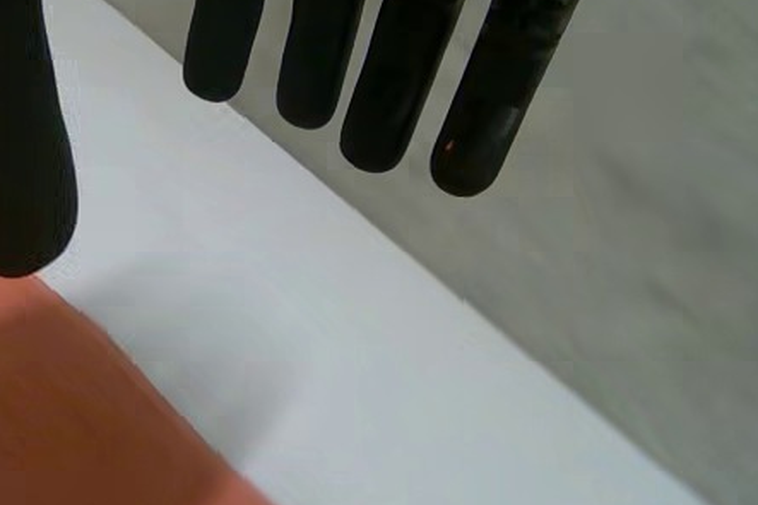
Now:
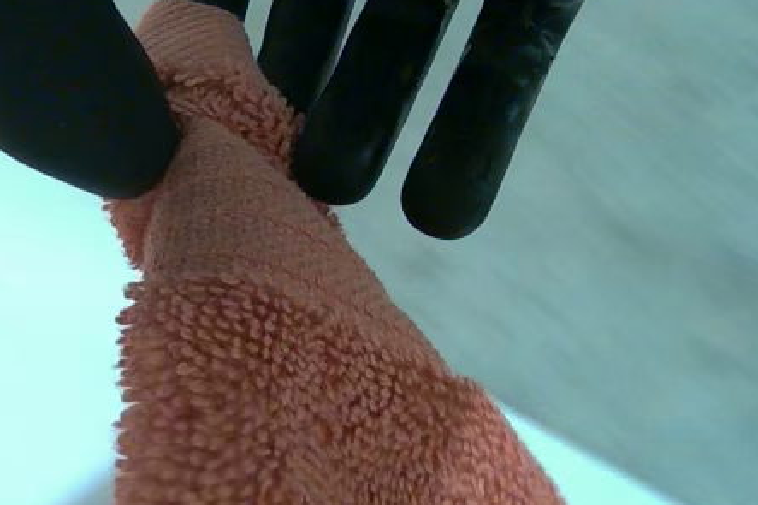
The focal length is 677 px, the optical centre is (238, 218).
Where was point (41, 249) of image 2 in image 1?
[123, 120]
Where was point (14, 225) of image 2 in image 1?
[100, 93]
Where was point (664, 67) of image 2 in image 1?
[728, 68]
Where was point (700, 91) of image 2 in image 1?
[755, 98]
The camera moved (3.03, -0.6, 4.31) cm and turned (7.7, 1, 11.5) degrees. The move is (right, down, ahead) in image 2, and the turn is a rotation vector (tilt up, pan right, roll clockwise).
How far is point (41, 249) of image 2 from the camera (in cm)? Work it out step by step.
In image 1: (123, 120)
Lens distortion: small
With the camera's turn undone = (123, 120) rotated by (-7.7, -1, -11.5) degrees = (104, 237)
Disparity in x = 104 - 41 = 63 px
Pixels from centre = 104 - 238 = -134 px
Depth = (focal length * move right - pixels from centre * move ahead) / disparity = (677 * 3.03 - (-134) * 4.31) / 63 = (2051.31 - (-577.54)) / 63 = 2628.85 / 63 = 41.7 cm
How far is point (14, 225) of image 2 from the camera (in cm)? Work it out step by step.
In image 1: (100, 93)
Lens distortion: small
With the camera's turn undone = (100, 93) rotated by (-7.7, -1, -11.5) degrees = (77, 215)
Disparity in x = 77 - 14 = 63 px
Pixels from centre = 77 - 238 = -161 px
Depth = (focal length * move right - pixels from centre * move ahead) / disparity = (677 * 3.03 - (-161) * 4.31) / 63 = (2051.31 - (-693.91)) / 63 = 2745.22 / 63 = 43.6 cm
